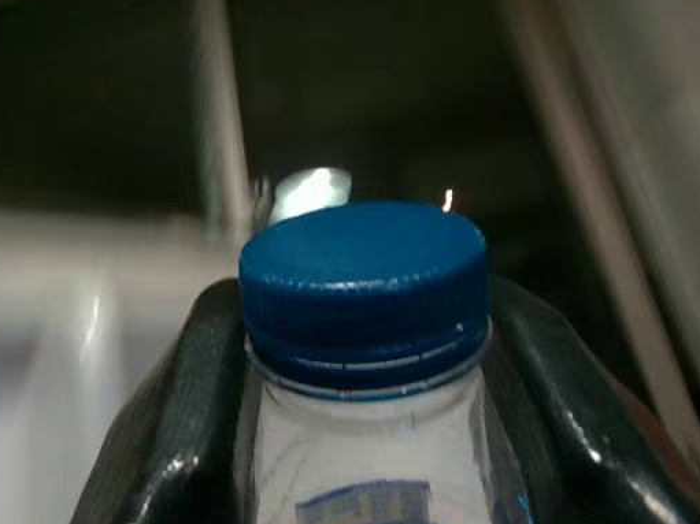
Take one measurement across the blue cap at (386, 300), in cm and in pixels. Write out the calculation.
Physical size ≈ 2.9 cm
Edges: (243, 300), (488, 300)
Apparent size = 488 - 243 = 245 px
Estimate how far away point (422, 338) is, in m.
0.06
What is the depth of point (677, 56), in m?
0.82
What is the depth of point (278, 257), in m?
0.07
